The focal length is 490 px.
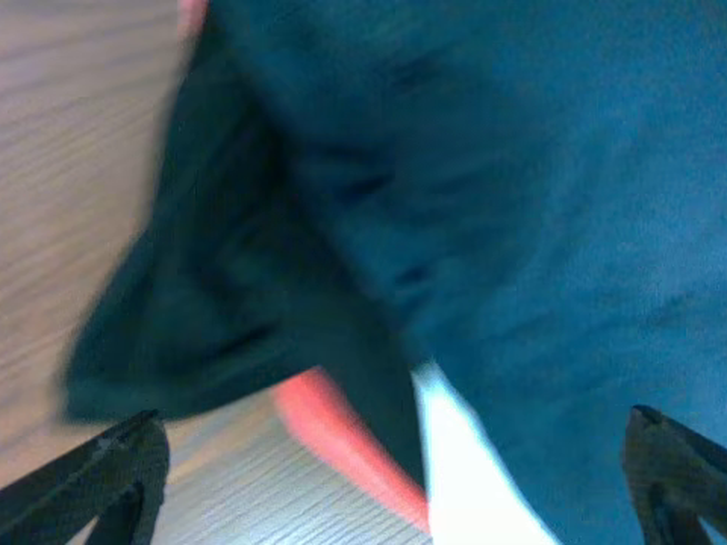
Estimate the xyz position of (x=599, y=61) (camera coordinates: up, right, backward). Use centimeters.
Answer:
(9.7, 10.8, -21.7)

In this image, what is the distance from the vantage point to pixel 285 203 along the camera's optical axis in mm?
238

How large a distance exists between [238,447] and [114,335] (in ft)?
0.26

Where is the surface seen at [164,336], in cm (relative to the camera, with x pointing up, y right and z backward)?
(-2.9, -9.0, -22.9)

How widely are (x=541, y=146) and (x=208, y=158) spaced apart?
0.16m

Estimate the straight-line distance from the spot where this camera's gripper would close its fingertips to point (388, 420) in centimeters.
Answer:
13.9

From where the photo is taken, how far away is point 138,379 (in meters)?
0.23

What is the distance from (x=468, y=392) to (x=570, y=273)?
0.07 m

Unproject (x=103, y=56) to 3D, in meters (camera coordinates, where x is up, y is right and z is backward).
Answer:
(0.117, -0.140, -0.271)

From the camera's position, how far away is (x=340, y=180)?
0.767 feet

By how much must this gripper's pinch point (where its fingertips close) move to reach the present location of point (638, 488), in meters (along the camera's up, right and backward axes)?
(-0.006, 0.046, 0.006)

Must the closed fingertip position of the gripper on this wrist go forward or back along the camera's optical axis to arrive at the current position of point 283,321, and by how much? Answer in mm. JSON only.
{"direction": "forward", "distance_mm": 136}

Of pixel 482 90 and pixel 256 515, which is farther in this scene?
pixel 256 515

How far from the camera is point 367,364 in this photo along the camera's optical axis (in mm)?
229

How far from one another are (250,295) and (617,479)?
0.633 feet

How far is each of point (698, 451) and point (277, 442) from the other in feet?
0.65

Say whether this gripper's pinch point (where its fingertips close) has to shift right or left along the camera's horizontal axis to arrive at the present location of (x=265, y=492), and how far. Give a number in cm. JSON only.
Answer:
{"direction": "left", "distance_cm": 5.1}

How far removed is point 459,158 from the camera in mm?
218

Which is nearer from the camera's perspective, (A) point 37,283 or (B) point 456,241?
(B) point 456,241

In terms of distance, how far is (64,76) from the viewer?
269 millimetres

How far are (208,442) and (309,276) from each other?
94 mm

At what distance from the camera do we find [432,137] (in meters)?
0.22

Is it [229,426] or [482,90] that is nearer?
[482,90]

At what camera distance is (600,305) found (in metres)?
0.22

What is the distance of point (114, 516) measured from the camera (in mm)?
86
